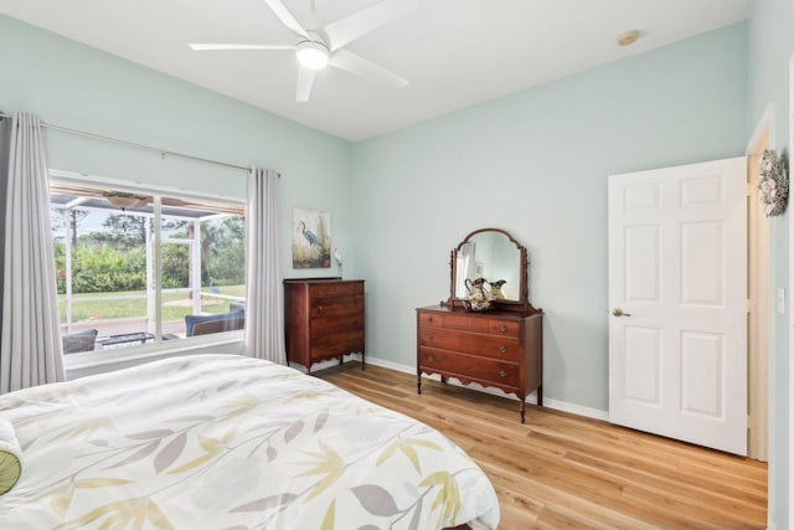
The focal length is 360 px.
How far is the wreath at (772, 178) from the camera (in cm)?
154.0
